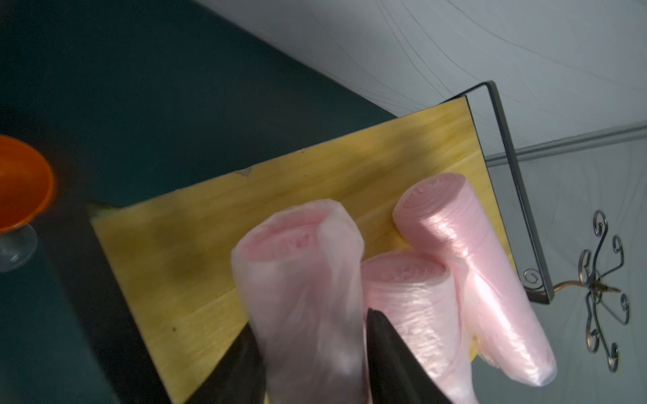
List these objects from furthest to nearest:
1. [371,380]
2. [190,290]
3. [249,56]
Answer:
1. [249,56]
2. [190,290]
3. [371,380]

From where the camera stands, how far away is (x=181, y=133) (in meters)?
0.410

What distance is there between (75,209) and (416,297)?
47.0cm

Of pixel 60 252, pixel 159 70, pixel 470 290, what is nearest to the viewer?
pixel 470 290

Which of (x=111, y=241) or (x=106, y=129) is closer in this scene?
(x=111, y=241)

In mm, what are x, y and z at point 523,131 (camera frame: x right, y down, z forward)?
(581, -172, 645)

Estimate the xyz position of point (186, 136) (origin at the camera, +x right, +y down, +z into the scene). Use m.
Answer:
(-0.243, -0.101, 0.413)

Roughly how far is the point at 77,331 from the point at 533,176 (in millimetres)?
1091

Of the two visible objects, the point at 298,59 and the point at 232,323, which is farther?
the point at 298,59

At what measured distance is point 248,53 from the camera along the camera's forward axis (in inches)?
19.10

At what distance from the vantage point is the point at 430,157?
191 mm

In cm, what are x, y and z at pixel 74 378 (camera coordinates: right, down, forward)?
(-34.7, 24.4, 32.0)

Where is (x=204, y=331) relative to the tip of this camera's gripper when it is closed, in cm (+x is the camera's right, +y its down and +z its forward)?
(-5.4, 0.9, 1.0)

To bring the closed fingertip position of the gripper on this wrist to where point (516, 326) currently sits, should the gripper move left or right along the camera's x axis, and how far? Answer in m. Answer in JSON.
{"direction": "right", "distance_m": 0.123}

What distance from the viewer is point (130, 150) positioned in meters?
0.374

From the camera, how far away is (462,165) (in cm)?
21.1

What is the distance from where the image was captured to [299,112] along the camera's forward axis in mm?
526

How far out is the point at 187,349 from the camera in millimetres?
102

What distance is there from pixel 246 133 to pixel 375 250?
1.294 feet

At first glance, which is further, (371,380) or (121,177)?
(121,177)

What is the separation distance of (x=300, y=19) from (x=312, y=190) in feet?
1.473

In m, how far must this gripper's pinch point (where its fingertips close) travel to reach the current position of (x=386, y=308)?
0.032

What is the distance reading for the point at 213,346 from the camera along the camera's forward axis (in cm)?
10.6

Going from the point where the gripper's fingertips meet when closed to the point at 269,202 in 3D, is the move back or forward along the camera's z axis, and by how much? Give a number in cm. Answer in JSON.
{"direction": "forward", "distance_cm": 3.0}

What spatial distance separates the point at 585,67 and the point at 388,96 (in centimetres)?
37.2

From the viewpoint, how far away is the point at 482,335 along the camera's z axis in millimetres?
149

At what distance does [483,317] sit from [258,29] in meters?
0.579
